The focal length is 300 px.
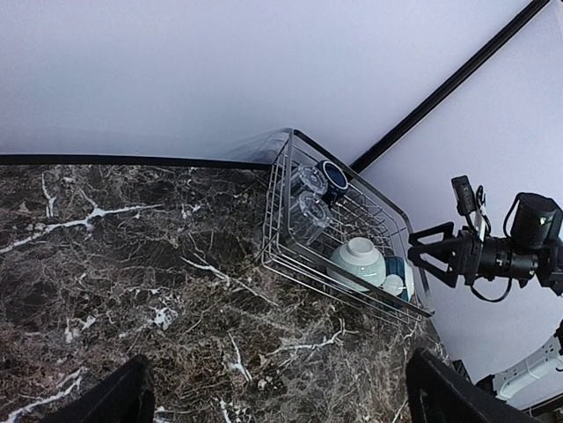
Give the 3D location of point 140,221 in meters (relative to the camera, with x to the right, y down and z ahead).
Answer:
(-0.186, 0.012, 0.393)

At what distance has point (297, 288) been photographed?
51.1 cm

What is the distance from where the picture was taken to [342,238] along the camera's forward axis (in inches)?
27.17

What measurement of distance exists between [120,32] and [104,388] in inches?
14.13

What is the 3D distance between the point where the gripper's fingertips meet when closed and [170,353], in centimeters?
27.9

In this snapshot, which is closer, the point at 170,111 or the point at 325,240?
the point at 170,111

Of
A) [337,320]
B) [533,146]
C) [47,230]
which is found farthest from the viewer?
[533,146]

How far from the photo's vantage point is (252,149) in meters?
0.63

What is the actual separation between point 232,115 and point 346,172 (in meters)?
0.30

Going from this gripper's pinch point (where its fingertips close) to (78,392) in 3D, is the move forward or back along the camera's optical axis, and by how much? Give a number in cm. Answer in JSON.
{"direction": "forward", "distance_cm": 13.1}

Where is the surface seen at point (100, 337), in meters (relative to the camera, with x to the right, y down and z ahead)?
(-0.190, 0.136, 0.275)

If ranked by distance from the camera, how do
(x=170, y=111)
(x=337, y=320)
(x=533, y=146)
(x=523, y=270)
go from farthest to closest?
1. (x=533, y=146)
2. (x=337, y=320)
3. (x=170, y=111)
4. (x=523, y=270)

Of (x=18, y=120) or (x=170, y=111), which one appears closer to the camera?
(x=18, y=120)

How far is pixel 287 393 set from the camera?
0.37 m

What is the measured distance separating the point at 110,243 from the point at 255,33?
34.5cm

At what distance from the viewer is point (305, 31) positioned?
408 mm

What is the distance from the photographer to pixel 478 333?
0.72 meters

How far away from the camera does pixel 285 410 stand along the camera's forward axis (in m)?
0.35

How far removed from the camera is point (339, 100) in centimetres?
61.4

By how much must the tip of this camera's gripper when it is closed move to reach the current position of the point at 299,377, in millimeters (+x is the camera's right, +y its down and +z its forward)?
(36, 191, 311)

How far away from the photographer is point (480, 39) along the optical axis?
0.60 meters

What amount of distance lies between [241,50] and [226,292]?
1.141 feet

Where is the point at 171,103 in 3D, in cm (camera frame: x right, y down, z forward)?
(-15.4, -16.4, 41.8)

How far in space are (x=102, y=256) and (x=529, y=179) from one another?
0.96 metres

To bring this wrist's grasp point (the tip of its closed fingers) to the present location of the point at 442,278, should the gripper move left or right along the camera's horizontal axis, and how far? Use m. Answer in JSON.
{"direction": "right", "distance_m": 0.221}

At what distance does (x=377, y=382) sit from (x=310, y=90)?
573mm

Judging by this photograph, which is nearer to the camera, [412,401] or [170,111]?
[412,401]
